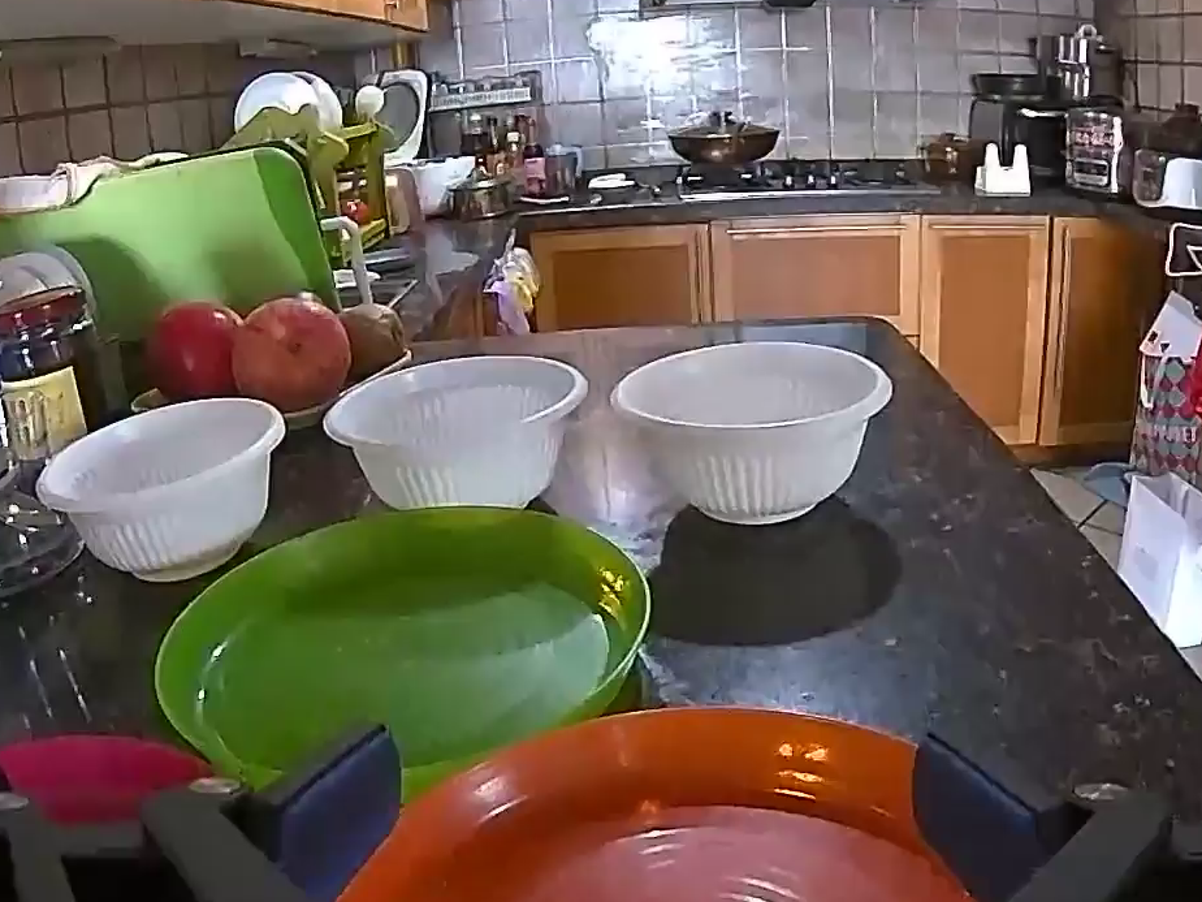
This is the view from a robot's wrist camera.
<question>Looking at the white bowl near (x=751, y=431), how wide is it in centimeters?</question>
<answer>about 9.3 centimetres</answer>
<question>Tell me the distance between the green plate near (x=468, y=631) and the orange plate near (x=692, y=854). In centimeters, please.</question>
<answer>about 14.6 centimetres</answer>
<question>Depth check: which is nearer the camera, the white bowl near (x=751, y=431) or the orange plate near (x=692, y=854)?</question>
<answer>the orange plate</answer>
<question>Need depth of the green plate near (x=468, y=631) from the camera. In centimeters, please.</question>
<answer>about 35.9 centimetres</answer>
